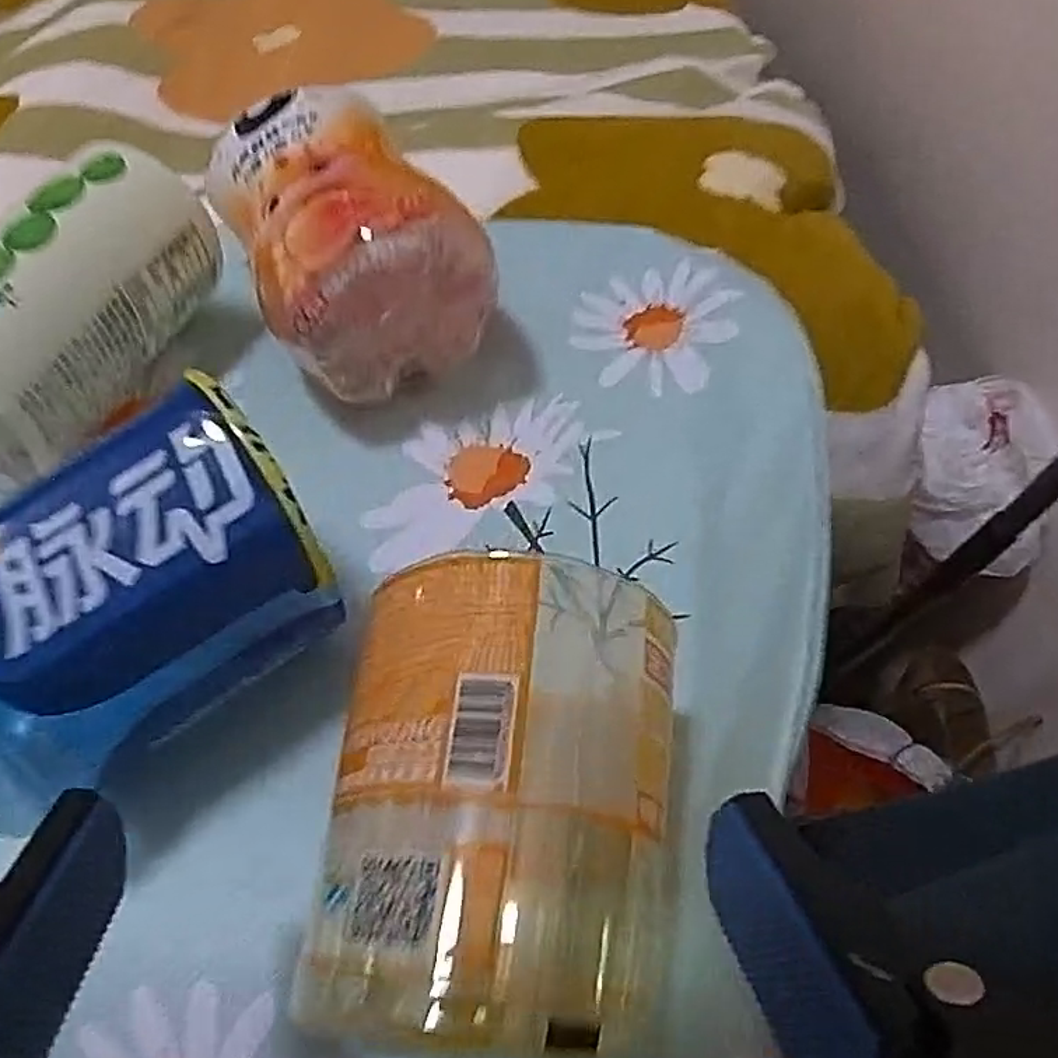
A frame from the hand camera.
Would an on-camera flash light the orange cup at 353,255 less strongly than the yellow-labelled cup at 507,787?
yes
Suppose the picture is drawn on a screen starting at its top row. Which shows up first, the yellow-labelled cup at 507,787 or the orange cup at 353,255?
the orange cup
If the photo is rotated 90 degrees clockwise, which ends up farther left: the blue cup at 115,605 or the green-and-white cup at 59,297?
the blue cup
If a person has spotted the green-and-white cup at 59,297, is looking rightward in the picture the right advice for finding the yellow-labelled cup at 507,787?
yes
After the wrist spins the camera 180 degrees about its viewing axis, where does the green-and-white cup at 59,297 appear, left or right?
right
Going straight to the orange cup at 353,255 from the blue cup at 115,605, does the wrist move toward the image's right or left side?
right
